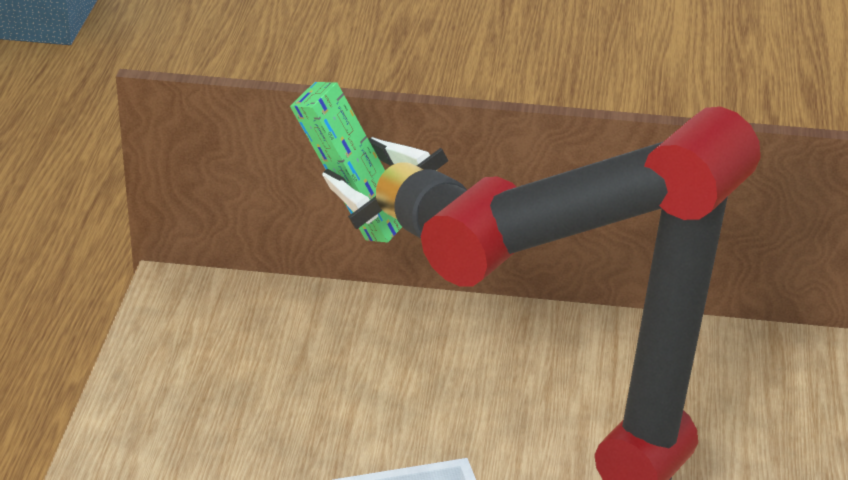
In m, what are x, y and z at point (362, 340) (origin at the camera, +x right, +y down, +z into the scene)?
(-0.079, 0.129, 2.392)

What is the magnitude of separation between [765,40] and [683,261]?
10.600 feet

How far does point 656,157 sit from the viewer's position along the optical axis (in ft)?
5.691

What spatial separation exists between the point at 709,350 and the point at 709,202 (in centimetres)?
69.6

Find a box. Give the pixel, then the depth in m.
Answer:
(344, 148), 2.024 m

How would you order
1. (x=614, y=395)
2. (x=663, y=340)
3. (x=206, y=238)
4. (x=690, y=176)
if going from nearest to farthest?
(x=690, y=176) → (x=663, y=340) → (x=614, y=395) → (x=206, y=238)

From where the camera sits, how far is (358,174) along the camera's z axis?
80.37 inches

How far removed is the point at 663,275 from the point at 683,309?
43 millimetres

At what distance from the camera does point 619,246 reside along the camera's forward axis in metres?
2.403

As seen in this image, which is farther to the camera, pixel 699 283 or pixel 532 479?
pixel 532 479

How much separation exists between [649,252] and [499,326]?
21.6cm

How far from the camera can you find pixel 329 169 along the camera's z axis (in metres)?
2.051

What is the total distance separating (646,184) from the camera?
174.6cm

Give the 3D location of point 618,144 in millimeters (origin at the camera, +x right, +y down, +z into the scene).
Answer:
(242, -119, 2314)

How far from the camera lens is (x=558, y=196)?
1.772 m

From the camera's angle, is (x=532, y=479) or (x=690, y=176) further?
(x=532, y=479)

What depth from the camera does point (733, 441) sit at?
7.372 feet

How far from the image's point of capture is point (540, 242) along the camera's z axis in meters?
1.800
